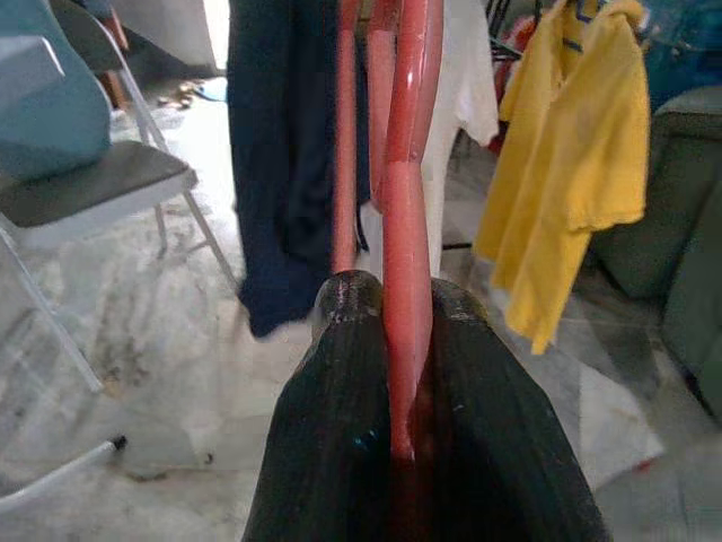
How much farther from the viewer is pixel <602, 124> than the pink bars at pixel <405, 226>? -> 0.621 meters.
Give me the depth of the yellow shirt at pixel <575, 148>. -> 0.768 meters.
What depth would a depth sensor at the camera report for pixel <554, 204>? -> 0.828 meters.
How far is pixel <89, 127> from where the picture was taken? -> 1.011 meters.
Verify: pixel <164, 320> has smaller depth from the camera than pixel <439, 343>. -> No.
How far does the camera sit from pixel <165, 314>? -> 1.176 meters.
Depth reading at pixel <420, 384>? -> 0.070 meters.
